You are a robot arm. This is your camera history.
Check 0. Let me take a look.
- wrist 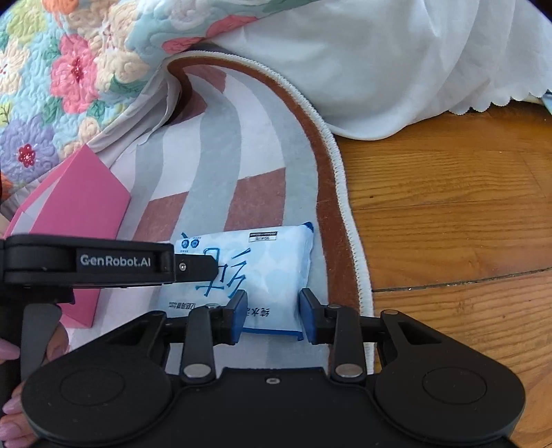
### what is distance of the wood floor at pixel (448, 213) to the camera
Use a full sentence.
The camera is 6.6 in from the wood floor at pixel (448, 213).

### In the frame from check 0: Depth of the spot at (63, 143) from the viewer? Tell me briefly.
Roughly 12.2 in from the viewpoint.

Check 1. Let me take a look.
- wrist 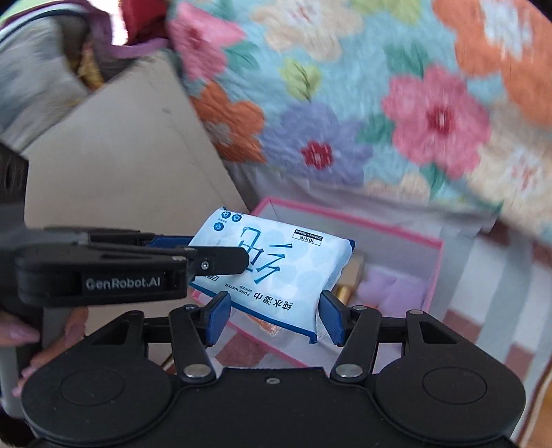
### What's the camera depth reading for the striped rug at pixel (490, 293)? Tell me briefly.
It's 11.4 in away.

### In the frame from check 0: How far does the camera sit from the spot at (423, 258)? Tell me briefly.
6.2 in or so.

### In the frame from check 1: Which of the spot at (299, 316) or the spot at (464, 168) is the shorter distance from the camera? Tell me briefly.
The spot at (299, 316) is nearer.

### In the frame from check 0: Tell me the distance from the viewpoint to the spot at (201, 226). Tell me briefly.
It's about 9.6 in away.

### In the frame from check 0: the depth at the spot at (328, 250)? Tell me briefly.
About 7.2 in from the camera.

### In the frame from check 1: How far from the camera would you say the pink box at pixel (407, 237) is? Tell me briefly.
Close to 12.1 in.

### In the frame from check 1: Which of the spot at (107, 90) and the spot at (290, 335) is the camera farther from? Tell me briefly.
The spot at (290, 335) sits farther back.

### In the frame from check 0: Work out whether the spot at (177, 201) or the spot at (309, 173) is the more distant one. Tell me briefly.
The spot at (177, 201) is further.

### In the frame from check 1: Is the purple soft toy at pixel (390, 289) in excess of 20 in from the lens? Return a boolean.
False

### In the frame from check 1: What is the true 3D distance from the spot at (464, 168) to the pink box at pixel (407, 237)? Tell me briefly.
Somewhere around 4.9 in.

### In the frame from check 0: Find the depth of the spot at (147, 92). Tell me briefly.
It's 11.3 in away.

